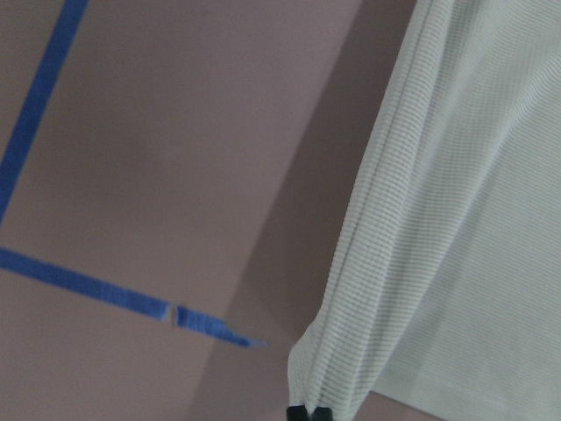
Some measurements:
1. How far away from the viewer does the spot at column 25, row 12 sit, in centimetres?
18.8
2. How far away from the viewer does the spot at column 524, row 174 sit, in centimetres?
22.0
3. How far away from the viewer does the spot at column 15, row 103 sit, in centimetres?
19.0
4. How far away from the viewer does the spot at column 161, row 335 sit, in centimetres?
20.6
